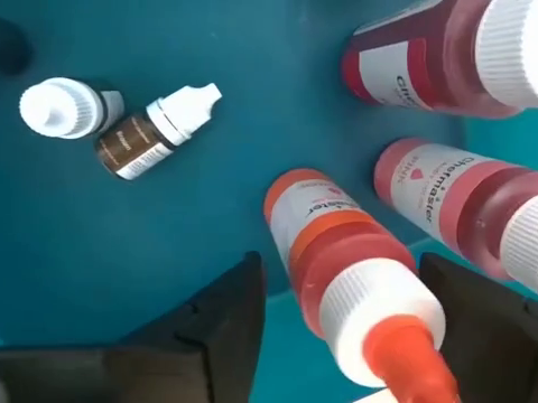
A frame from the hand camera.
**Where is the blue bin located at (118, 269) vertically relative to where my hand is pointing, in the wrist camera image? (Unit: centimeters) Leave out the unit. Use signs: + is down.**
+2.9

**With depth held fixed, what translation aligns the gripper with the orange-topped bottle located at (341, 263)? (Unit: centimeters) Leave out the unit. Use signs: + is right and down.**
-0.3, -1.1

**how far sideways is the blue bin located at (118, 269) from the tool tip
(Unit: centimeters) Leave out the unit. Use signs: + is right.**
-9.7

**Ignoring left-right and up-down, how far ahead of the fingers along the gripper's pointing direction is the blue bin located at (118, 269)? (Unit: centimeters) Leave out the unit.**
4.5

